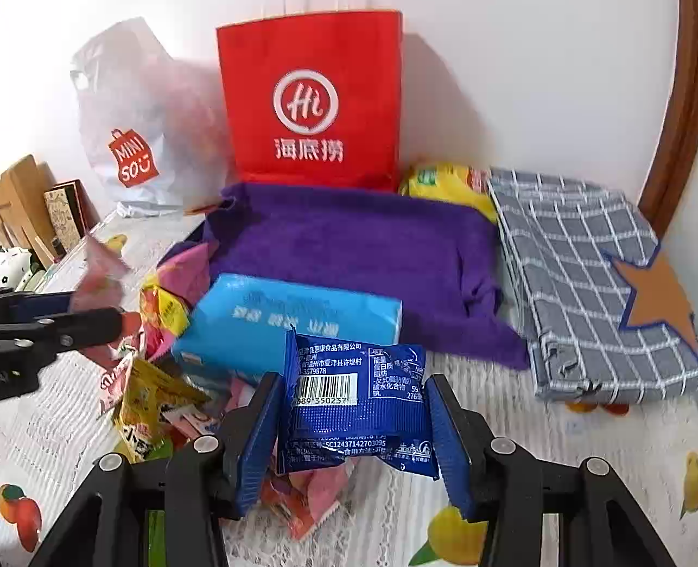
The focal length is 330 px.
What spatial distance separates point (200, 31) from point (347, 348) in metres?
0.57

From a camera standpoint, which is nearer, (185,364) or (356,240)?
(185,364)

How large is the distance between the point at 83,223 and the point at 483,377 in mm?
971

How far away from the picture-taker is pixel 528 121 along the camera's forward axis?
411 mm

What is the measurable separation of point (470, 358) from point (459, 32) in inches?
16.67

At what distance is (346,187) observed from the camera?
0.43 metres

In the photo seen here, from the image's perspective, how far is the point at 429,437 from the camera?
3.82 inches

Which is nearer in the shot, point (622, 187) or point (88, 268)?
point (88, 268)

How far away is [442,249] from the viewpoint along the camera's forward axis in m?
0.37

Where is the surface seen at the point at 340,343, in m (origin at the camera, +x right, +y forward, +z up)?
(-0.003, 0.118, -0.021)

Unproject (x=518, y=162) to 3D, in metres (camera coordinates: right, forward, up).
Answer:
(0.267, 0.457, 0.194)

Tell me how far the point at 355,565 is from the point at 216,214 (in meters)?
0.38

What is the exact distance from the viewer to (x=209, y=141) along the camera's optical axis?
1.422ft

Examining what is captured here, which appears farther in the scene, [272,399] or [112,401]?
[112,401]

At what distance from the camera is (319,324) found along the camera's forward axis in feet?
0.73

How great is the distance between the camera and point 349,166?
0.41 metres

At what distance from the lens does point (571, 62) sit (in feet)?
1.07

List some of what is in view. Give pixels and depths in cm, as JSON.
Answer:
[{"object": "folded grey checked cloth", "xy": [592, 279], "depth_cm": 30.8}, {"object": "pink packet", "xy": [101, 268], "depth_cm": 13.9}, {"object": "blue snack packet", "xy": [356, 398], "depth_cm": 10.3}, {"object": "yellow packet", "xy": [446, 182], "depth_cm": 42.8}, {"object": "fruit-print tablecloth", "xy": [610, 444], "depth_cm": 19.0}]
